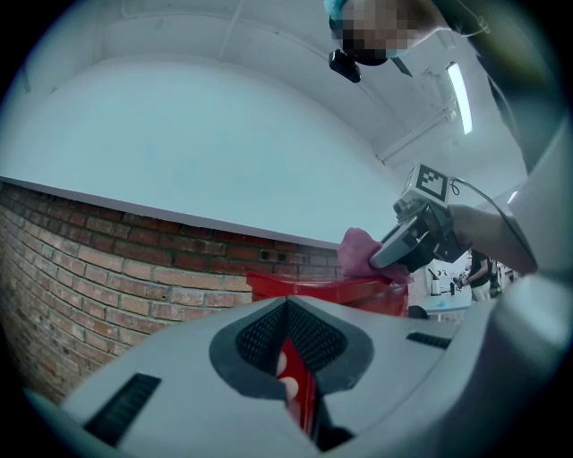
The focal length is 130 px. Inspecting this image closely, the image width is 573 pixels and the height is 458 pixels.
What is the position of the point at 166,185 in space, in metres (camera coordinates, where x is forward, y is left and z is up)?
(0.305, 0.351, 0.126)

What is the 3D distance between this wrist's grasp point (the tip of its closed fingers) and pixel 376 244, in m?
0.164

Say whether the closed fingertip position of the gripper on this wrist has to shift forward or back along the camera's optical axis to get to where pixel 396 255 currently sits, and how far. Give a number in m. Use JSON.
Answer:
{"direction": "forward", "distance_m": 0.056}

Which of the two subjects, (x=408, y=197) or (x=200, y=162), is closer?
(x=408, y=197)

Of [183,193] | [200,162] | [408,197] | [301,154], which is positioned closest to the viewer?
[408,197]

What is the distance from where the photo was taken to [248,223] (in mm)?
400

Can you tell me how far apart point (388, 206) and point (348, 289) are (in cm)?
136.3

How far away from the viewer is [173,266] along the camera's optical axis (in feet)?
1.192

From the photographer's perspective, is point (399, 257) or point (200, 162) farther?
point (200, 162)

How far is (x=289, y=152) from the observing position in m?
0.616

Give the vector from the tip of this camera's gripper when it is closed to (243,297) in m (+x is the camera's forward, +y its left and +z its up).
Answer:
(0.334, 0.166, -0.194)

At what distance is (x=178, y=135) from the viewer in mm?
359

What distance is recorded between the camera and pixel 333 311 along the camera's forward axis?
7.7 cm

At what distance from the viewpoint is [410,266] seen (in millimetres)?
181

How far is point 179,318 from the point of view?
31.9 cm

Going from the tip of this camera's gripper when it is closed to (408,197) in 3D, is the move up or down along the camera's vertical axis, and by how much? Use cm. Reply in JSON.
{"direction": "up", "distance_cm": 10.9}

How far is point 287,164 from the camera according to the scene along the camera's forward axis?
0.581 m

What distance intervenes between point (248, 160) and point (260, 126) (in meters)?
0.280

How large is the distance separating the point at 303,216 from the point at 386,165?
227.8 cm

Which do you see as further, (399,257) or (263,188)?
(263,188)

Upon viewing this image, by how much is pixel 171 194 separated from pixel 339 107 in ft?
6.547

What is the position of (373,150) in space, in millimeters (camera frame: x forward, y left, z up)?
(1696, -1333, 1206)

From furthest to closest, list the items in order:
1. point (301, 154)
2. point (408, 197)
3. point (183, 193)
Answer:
point (301, 154) > point (183, 193) > point (408, 197)

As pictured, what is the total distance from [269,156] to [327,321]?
1.979 feet

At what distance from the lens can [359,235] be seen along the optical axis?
0.207 meters

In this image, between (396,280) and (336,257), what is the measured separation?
0.564 metres

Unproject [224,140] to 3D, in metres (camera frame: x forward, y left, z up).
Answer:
(0.450, 0.248, 0.349)
